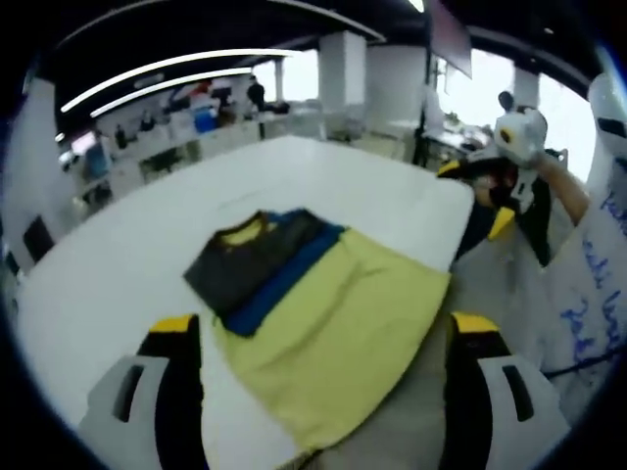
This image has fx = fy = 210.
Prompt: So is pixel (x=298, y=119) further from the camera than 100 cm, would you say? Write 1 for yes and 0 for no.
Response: 1

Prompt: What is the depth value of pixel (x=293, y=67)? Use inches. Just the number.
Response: 167.6

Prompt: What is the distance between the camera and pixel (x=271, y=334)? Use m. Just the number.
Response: 0.266

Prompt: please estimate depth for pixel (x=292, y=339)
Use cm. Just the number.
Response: 25.9

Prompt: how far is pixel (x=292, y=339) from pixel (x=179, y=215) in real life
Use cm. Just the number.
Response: 51.4

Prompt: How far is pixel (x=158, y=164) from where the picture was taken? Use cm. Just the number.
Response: 232.1

